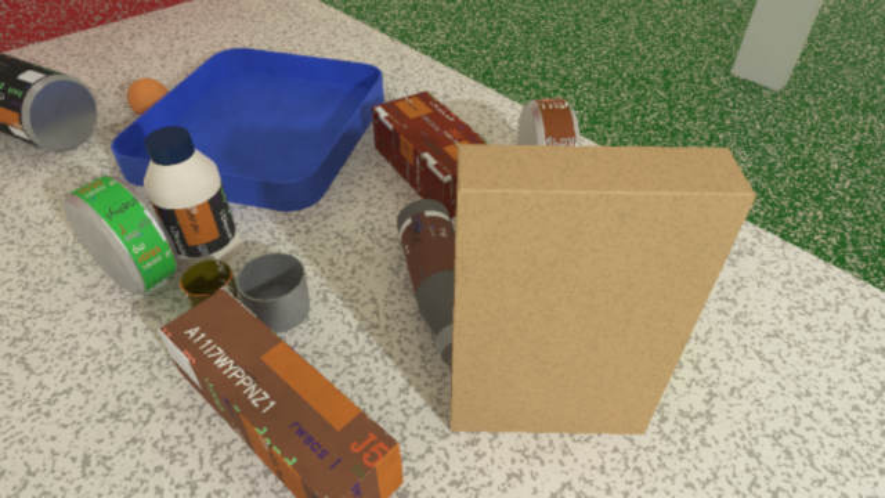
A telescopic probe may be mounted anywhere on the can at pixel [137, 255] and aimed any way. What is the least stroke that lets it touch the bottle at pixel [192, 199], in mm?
around 7 millimeters
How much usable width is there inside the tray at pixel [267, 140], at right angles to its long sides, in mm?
around 195 millimeters
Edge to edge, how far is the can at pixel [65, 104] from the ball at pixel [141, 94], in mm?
around 29 millimeters
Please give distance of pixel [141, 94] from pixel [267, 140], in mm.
around 137 millimeters
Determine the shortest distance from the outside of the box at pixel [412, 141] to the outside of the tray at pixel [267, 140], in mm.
around 20 millimeters
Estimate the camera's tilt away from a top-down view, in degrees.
around 46 degrees
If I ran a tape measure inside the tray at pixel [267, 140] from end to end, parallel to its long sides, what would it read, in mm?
around 220 millimeters
